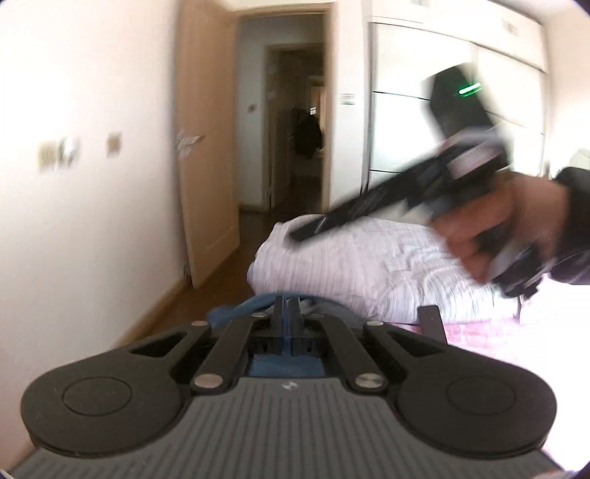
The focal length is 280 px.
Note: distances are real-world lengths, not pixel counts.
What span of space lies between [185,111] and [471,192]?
1588mm

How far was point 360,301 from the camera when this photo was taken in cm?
75.8

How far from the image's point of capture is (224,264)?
81.27 inches

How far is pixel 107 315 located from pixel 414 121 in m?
2.47

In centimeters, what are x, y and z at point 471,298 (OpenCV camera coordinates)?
(55.1, 17.3, 70.9)

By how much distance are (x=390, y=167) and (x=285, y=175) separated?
167.3 cm

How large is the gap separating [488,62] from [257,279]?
8.334 feet

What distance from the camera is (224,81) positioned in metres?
1.71

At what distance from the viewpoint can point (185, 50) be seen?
48.71 inches

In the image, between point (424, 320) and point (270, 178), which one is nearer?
point (424, 320)

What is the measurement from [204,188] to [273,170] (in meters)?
1.54

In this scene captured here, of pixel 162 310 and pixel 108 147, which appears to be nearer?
pixel 108 147

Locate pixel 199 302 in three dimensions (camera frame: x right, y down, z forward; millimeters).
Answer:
(-577, 374, 1637)

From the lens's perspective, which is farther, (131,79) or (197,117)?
(197,117)

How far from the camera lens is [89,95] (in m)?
0.80

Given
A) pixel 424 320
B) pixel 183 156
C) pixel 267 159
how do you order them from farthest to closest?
pixel 267 159 > pixel 183 156 > pixel 424 320

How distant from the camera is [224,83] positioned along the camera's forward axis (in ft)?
5.60

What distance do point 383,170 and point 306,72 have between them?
193.2 centimetres

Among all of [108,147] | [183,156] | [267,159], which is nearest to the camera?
[108,147]

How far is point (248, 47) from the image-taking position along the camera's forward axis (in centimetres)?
243.8

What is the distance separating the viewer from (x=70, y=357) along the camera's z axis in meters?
0.82

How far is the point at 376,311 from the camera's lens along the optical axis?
0.76 meters

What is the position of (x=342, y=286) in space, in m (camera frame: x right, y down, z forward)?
(0.143, 0.125, 0.772)
